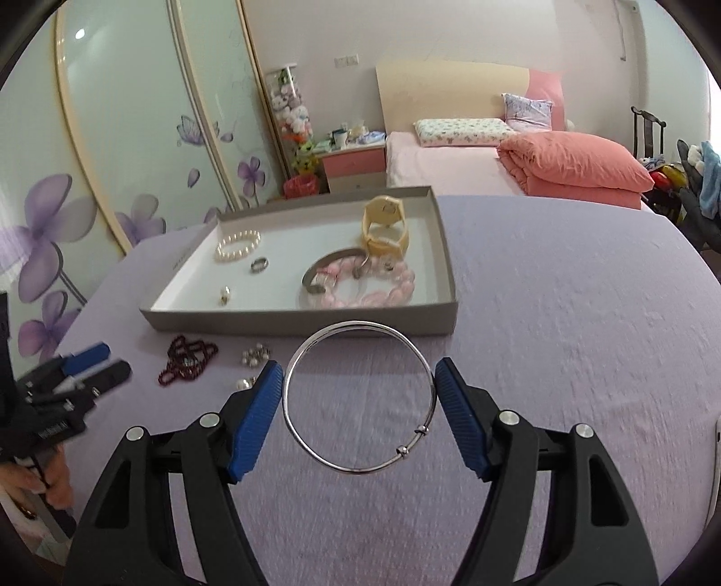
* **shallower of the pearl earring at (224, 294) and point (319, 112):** The pearl earring at (224, 294).
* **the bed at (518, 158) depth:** 1.045 metres.
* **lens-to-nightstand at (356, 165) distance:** 1.795 metres.
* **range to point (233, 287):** 0.296 metres.
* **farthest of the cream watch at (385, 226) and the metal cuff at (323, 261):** The cream watch.
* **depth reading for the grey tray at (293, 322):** 0.212 metres.
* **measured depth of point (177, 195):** 1.054 metres.
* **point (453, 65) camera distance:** 1.418 metres.
